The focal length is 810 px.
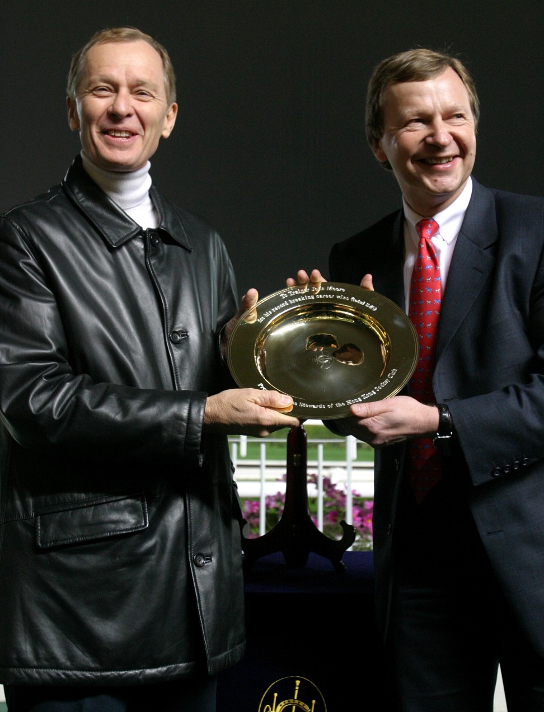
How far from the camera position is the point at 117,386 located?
4.91ft

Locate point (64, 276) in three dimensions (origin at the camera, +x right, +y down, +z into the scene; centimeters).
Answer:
(-39, -15, 153)

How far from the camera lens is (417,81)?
181 centimetres

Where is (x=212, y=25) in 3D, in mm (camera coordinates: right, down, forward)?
(-372, -2084, 5090)

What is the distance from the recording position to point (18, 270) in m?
1.51

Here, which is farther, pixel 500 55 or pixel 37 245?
pixel 500 55

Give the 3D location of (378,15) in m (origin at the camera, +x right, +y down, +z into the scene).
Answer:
(0.66, -2.12, 5.02)

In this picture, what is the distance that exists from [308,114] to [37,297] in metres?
4.09

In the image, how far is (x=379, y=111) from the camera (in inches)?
75.2

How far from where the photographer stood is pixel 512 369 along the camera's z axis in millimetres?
1640

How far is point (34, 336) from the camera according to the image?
1.49 m

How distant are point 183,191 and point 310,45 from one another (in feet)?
4.02

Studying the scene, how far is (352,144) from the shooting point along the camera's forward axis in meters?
5.25

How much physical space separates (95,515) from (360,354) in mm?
628

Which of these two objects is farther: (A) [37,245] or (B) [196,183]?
(B) [196,183]

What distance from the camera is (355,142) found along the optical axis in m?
5.25

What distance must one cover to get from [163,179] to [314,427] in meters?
5.22

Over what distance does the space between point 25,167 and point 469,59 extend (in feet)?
9.26

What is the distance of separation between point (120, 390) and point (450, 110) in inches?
37.7

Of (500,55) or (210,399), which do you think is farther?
(500,55)

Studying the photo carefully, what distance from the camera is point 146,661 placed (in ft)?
4.83
